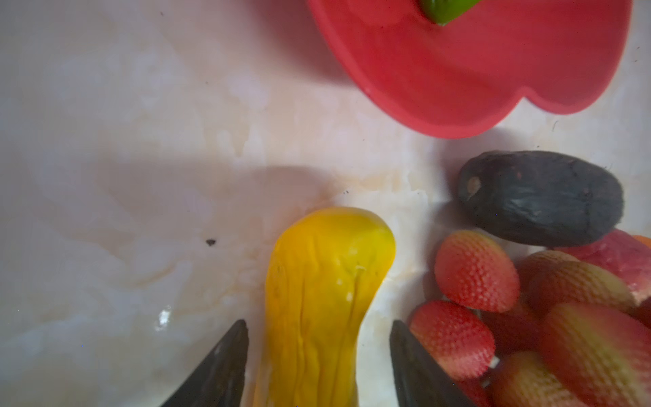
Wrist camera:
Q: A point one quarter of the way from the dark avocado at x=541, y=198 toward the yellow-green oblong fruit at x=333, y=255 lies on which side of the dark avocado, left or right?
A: Left
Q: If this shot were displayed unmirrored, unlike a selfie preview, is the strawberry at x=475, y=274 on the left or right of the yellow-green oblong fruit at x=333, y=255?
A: Right
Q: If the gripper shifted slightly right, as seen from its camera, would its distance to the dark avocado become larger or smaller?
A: Smaller
